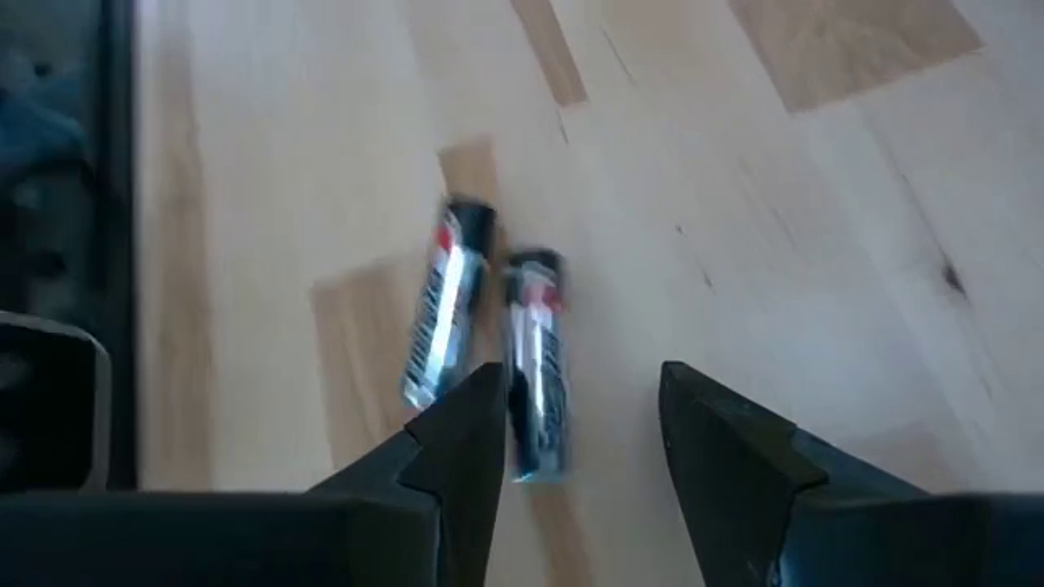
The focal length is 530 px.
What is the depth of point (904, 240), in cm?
11.4
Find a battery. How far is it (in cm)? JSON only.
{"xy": [459, 263], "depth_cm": 12.1}
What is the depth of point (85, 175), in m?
0.173
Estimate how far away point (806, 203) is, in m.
0.121
